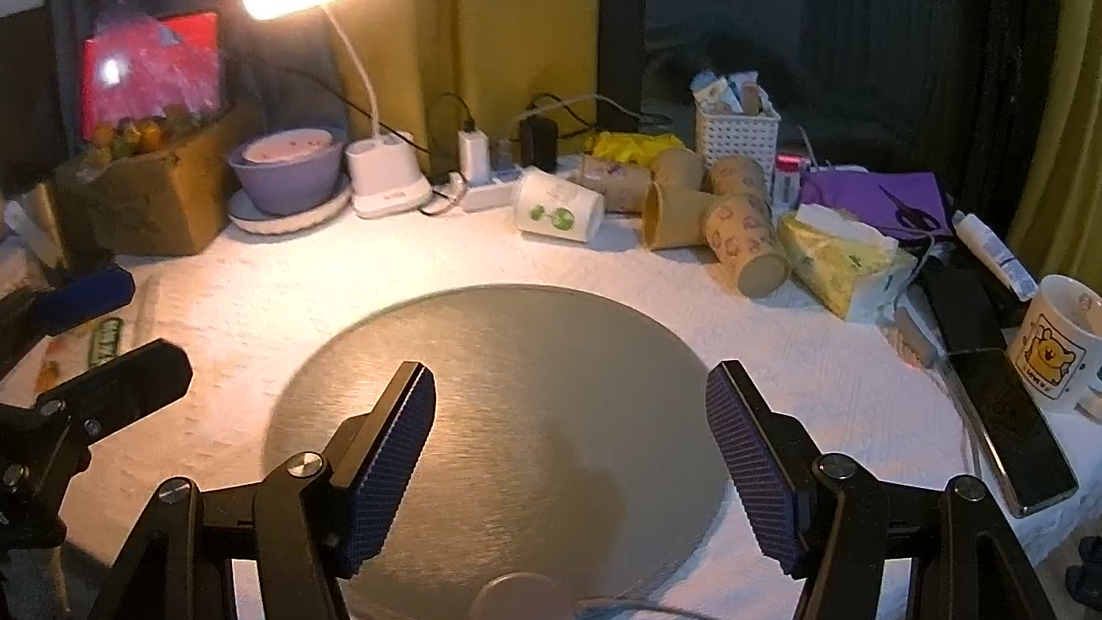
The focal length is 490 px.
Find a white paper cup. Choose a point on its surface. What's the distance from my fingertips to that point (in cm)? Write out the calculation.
Where the fingertips would meet: at (574, 373), depth ≈ 12.9 cm
White paper cup: at (557, 207), depth ≈ 49.9 cm
Ahead = object depth - fingertip depth = 49.9 - 12.9 = 37.0 cm
Right of the fingertips ≈ -1.5 cm
Down from the fingertips ≈ -6.8 cm
Total distance = √(ahead² + right² + down²) = √(37.0² + (-1.5)² + (-6.8)²) = 37.6 cm
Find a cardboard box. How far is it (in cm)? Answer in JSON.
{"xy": [160, 203], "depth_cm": 42.4}
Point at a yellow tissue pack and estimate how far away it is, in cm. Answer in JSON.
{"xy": [856, 279], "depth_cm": 36.3}
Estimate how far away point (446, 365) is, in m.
0.351
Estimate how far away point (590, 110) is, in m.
0.660
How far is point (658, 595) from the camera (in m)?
0.196
